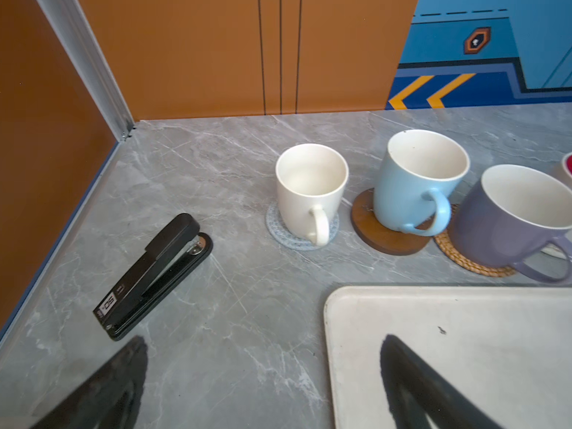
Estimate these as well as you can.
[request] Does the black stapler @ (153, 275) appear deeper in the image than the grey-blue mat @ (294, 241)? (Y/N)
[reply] N
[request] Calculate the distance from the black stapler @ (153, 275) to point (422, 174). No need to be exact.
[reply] approx. 36 cm
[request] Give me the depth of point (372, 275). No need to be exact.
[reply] approx. 33 cm
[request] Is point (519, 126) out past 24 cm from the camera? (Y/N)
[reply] Y
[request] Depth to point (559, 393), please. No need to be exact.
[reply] approx. 26 cm
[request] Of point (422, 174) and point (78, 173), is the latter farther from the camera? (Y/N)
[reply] Y
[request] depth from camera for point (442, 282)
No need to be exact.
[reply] approx. 33 cm
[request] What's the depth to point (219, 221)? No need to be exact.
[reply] approx. 38 cm
